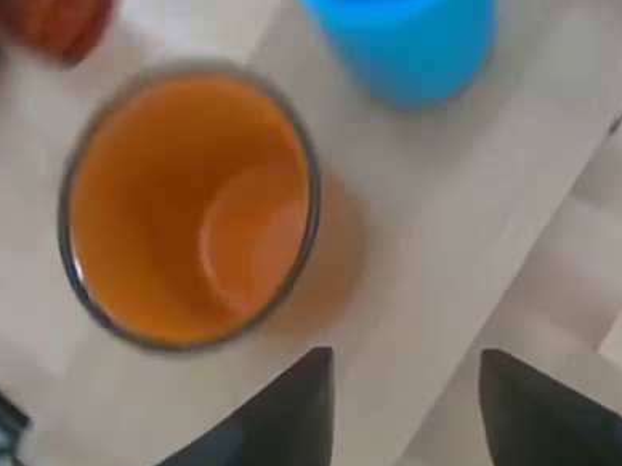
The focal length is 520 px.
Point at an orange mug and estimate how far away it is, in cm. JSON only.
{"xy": [185, 204], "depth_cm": 26.6}
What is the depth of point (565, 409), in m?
0.07
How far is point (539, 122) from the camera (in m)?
0.26
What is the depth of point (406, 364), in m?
0.27
